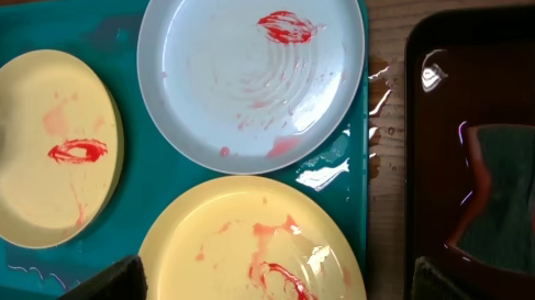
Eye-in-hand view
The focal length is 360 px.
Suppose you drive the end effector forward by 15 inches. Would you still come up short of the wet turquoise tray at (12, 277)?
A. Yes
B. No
B
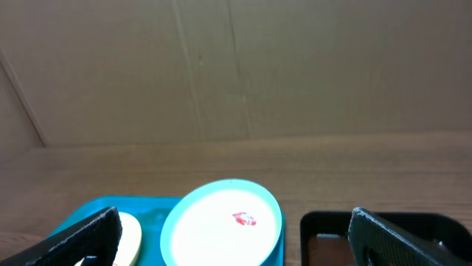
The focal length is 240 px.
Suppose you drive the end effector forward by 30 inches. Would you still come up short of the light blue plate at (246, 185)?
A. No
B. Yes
A
